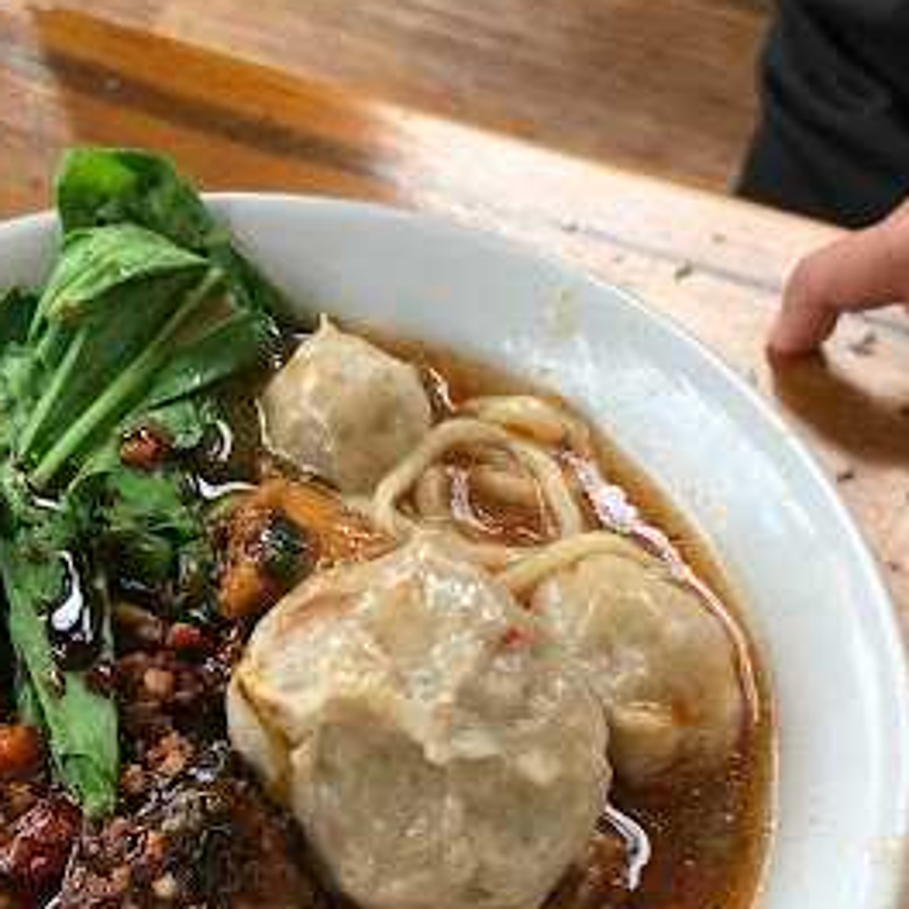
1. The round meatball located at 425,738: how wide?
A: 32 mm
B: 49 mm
B
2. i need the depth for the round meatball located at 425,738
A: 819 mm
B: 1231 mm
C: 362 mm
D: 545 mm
C
